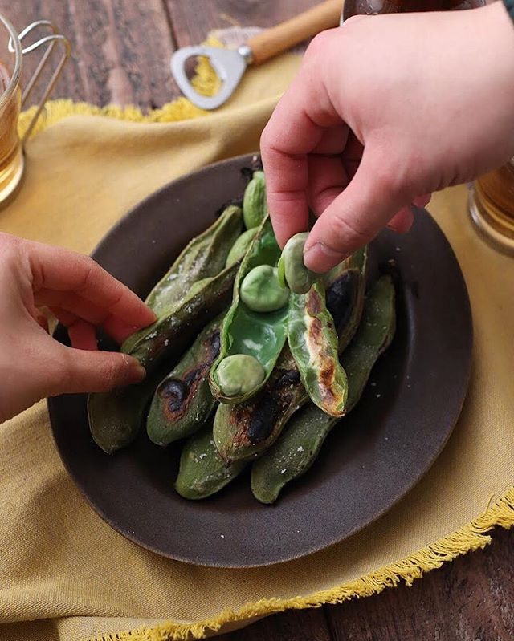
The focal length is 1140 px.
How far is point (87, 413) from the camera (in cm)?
57.3
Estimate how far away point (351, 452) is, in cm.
57.9
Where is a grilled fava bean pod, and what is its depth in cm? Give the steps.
Location: (311, 415)
Endpoints: (261, 501), (393, 286)
Apparent size = √((393 - 261)² + (501 - 286)²) = 252 px
True size ≈ 12.7 cm
Depth = focal length × true size / apparent size = 1140 × 12.7 / 252 = 57.5 cm
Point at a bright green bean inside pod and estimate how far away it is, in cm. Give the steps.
Location: (295, 266)
Endpoints: (292, 236), (299, 293)
Apparent size = √((299 - 292)² + (293 - 236)²) = 57 px
True size ≈ 2.7 cm
Depth = focal length × true size / apparent size = 1140 × 2.7 / 57 = 54.0 cm
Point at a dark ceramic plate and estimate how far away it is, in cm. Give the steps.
Location: (348, 452)
Endpoints: (87, 496), (470, 314)
Apparent size = √((470 - 87)² + (496 - 314)²) = 424 px
True size ≈ 21.4 cm
Depth = focal length × true size / apparent size = 1140 × 21.4 / 424 = 57.5 cm
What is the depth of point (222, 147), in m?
0.679
